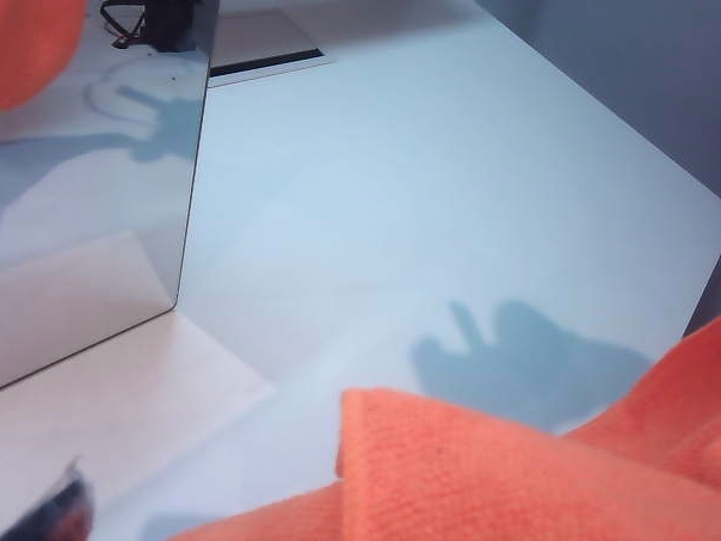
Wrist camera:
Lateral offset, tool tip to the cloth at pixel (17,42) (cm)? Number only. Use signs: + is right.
-11.0
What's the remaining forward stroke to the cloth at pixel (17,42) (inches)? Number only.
5.7
